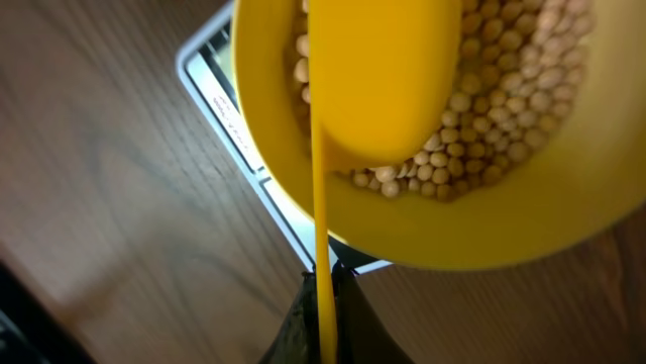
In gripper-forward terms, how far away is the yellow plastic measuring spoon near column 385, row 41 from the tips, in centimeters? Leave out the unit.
3
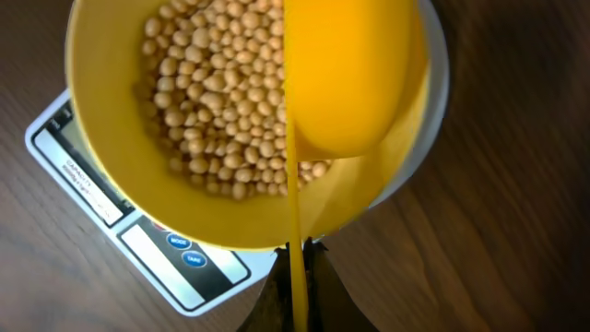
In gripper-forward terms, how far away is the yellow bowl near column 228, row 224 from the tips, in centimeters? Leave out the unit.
5
